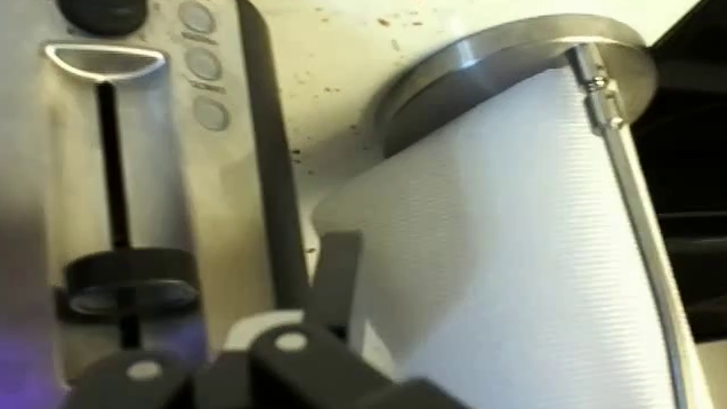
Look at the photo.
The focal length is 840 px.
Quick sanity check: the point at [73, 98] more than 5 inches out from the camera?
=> Yes.
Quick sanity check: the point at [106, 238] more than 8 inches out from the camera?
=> Yes.
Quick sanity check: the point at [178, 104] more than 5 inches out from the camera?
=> Yes.
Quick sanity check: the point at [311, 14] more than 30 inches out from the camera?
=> No.
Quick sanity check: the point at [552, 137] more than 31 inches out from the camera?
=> No.
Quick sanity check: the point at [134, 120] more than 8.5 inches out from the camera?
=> Yes.
